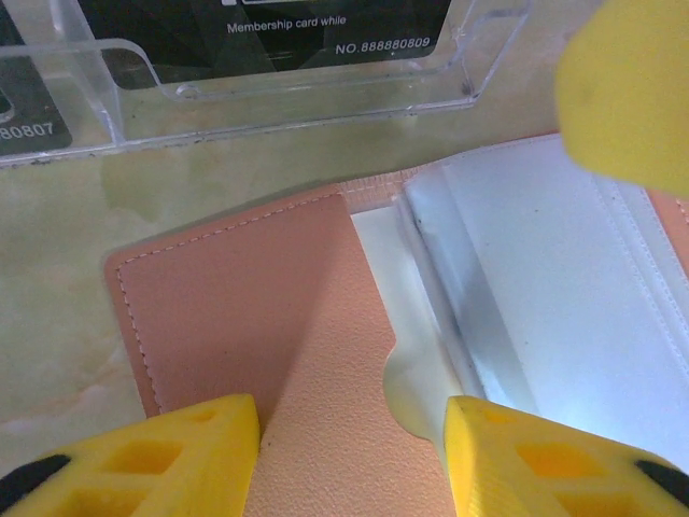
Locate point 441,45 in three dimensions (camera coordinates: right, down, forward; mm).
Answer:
(29, -64, 127)

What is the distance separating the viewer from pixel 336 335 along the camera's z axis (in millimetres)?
101

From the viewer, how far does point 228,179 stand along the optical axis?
0.108 meters

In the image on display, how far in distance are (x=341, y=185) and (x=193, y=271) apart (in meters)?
0.044

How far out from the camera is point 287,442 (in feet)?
0.311

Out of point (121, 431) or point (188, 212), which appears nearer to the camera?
point (121, 431)

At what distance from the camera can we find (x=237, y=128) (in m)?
0.111

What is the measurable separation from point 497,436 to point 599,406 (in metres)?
0.050

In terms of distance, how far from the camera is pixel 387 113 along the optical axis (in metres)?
0.120

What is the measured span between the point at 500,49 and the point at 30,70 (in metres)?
0.124

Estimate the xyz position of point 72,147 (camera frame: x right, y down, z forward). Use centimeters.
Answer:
(-6.7, -2.7, 10.2)

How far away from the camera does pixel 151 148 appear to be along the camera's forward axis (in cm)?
10.6

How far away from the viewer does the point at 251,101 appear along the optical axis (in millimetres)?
113

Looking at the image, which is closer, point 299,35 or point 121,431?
point 121,431

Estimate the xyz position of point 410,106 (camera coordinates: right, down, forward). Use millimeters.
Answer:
(19, -44, 121)

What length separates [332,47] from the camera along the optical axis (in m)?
0.111

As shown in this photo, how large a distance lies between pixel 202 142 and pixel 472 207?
0.071m

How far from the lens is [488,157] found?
4.42 inches

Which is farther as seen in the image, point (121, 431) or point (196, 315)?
point (196, 315)

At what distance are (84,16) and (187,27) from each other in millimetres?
20

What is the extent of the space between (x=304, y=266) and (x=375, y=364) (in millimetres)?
29
